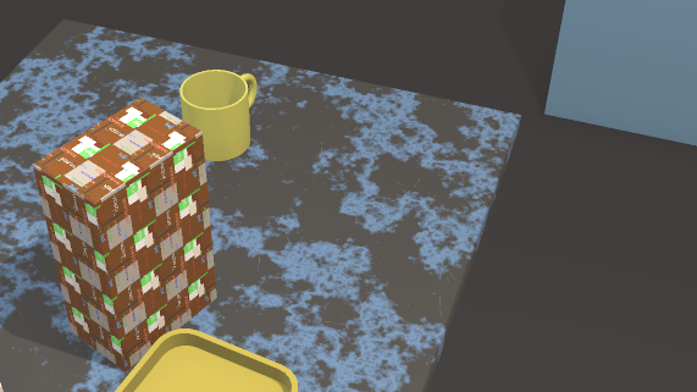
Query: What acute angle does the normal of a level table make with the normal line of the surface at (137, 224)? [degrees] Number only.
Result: 90
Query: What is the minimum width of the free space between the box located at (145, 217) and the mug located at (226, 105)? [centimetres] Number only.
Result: 19.2
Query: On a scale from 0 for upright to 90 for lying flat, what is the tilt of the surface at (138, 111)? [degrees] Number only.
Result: 90
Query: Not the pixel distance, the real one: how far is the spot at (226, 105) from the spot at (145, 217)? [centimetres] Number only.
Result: 42.2
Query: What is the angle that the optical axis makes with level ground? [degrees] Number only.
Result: 41
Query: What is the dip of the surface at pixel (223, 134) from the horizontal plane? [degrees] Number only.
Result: 90
